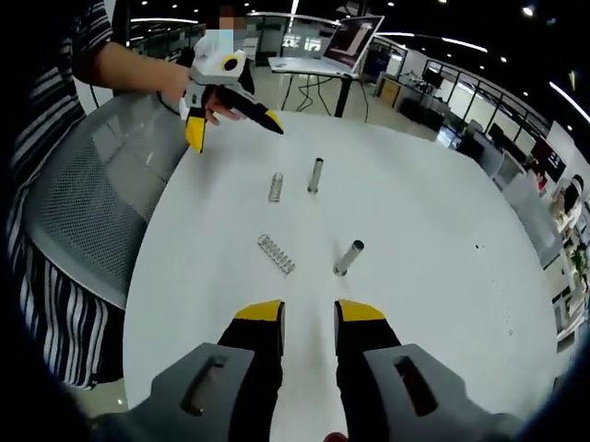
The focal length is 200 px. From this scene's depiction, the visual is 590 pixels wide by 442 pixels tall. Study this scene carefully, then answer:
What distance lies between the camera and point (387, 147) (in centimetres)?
47.0

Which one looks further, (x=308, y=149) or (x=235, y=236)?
(x=308, y=149)

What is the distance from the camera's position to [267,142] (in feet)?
1.256

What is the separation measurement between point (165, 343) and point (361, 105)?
14.039ft

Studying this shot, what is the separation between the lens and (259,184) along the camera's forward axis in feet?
0.961

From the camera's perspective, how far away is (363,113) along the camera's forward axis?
3053 millimetres

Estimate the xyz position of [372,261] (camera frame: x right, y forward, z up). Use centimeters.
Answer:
(9.0, 23.1, -5.4)

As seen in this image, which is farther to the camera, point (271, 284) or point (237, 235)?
point (237, 235)

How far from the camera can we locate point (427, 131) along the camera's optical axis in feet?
11.453

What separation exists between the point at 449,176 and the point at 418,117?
4.519m

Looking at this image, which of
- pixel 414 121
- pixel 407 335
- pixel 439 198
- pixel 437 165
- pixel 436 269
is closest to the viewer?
pixel 407 335

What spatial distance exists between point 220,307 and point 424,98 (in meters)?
5.372

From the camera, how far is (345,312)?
3.59 inches

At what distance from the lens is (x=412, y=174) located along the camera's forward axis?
1.315ft

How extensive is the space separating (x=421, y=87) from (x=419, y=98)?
39.4 cm

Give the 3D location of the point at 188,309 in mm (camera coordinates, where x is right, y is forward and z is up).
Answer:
(-114, 159, -92)

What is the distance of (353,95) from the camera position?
375.6 centimetres

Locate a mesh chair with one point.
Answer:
(102, 184)
